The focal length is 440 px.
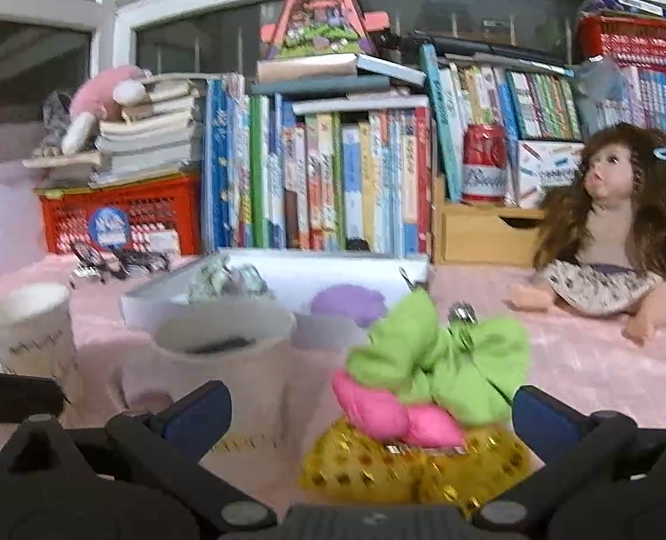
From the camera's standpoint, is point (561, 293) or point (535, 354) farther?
point (561, 293)

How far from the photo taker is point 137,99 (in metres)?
0.663

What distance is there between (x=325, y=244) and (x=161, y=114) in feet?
1.157

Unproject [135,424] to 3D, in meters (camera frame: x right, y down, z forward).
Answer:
(-0.043, 0.032, 0.084)

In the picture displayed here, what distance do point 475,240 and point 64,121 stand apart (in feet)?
2.639

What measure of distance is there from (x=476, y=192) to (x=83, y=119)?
2.176 feet

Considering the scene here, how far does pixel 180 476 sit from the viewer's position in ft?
0.218

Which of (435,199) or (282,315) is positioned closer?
(282,315)

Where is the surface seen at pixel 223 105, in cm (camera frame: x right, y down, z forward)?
(-17.4, -25.5, 64.6)

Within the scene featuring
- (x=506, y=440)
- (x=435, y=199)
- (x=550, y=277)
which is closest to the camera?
(x=506, y=440)

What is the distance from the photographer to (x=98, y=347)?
15.34 inches

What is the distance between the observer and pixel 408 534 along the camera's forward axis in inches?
2.01

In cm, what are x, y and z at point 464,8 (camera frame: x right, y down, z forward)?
(25.5, -53.9, 76.9)

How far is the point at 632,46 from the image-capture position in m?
0.513

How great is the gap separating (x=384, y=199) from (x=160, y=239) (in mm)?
373

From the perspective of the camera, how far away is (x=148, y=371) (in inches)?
10.10

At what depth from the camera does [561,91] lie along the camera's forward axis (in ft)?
1.904

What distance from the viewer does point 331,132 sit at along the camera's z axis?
657 millimetres

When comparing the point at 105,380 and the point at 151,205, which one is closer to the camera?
the point at 105,380

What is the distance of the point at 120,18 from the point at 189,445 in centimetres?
112.3

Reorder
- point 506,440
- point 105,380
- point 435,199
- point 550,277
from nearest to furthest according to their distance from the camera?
1. point 506,440
2. point 105,380
3. point 550,277
4. point 435,199

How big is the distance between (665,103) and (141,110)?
858mm

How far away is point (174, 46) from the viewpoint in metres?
0.953
